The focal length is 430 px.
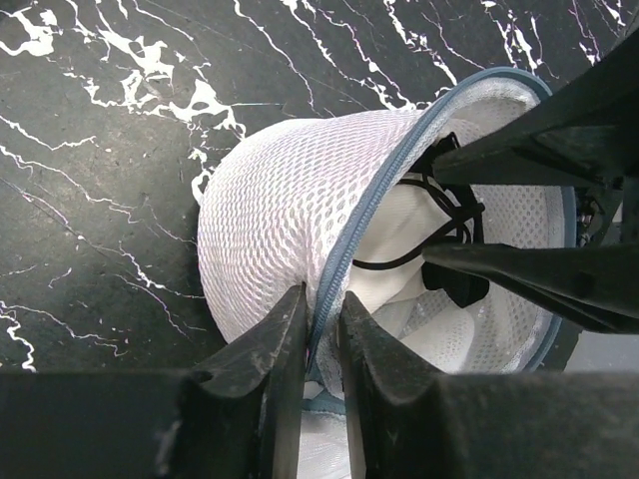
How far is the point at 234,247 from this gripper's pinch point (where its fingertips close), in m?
0.04

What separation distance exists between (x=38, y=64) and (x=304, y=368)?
0.20 meters

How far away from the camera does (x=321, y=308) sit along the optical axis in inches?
4.76

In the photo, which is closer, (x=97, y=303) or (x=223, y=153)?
(x=97, y=303)

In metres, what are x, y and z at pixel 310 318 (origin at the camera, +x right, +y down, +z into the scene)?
(-0.003, 0.023, 0.125)

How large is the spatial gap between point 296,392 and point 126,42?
8.56 inches

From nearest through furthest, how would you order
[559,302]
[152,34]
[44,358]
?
1. [559,302]
2. [44,358]
3. [152,34]

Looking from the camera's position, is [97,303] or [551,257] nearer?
[551,257]

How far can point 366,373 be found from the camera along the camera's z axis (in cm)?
7.6

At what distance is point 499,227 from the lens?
238 mm

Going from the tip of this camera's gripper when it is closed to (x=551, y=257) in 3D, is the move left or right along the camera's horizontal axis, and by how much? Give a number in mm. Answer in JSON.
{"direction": "right", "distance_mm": 73}

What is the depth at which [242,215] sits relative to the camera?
17.1cm

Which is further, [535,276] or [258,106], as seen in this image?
[258,106]

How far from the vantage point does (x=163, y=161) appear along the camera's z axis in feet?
0.79

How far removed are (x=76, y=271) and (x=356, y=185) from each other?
16.5cm

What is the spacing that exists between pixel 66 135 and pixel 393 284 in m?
0.19

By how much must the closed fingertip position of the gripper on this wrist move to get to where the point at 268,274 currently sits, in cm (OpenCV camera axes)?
(-1.9, -0.8, 0.4)

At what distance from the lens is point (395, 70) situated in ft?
1.01

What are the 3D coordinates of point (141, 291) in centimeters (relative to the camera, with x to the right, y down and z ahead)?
(-9.6, 2.8, 23.3)

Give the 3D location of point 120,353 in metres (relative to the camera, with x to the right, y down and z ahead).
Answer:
(-0.105, 0.060, 0.228)

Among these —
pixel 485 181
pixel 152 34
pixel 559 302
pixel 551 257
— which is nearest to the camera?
pixel 551 257

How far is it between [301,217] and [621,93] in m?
0.10

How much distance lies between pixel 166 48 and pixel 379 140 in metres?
0.16

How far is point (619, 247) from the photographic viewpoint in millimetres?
113

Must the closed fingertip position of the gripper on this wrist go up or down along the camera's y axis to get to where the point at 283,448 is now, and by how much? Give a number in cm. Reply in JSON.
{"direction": "down", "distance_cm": 1.8}

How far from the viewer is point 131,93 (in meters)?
0.23

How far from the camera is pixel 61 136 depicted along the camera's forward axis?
0.22 metres
